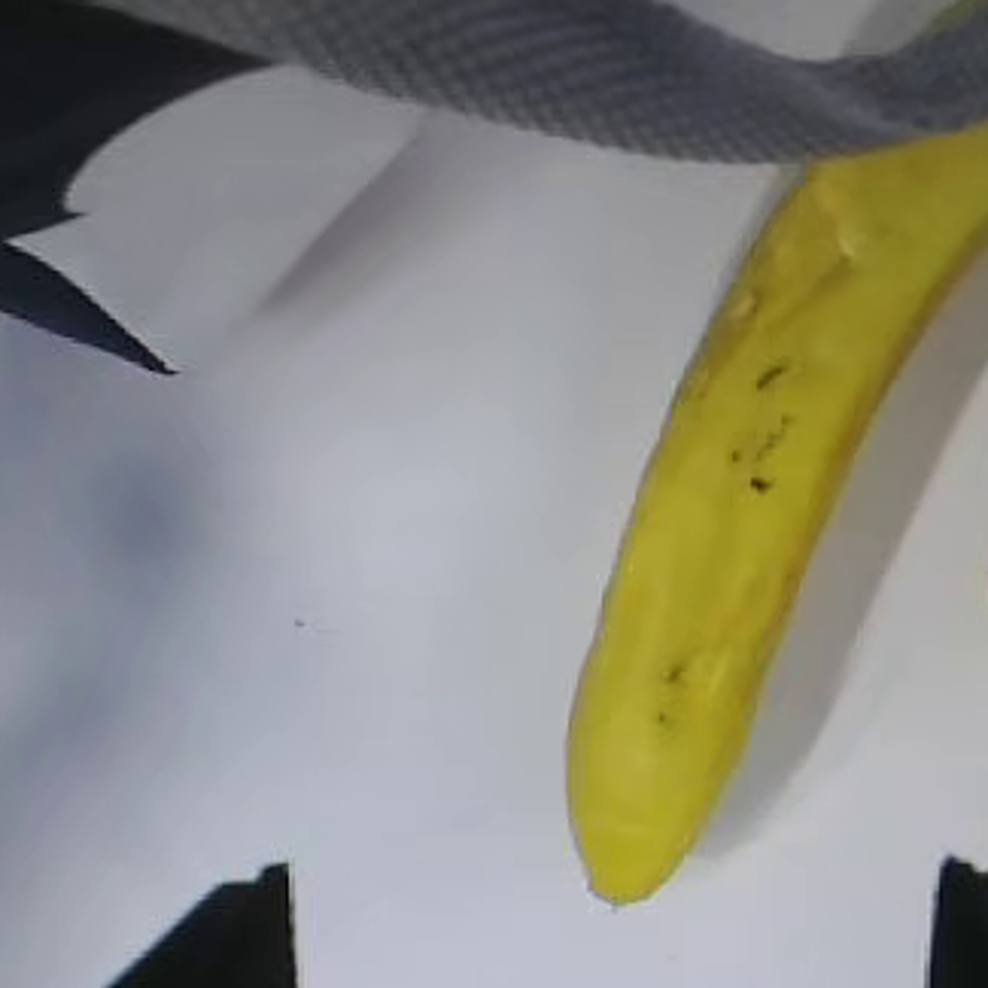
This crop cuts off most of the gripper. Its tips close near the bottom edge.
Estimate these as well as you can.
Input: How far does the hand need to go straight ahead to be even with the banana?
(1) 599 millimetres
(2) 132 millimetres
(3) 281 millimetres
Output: (2) 132 millimetres
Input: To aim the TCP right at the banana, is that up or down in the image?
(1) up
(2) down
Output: (1) up
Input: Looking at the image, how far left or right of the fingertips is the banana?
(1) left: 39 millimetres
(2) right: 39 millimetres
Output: (2) right: 39 millimetres
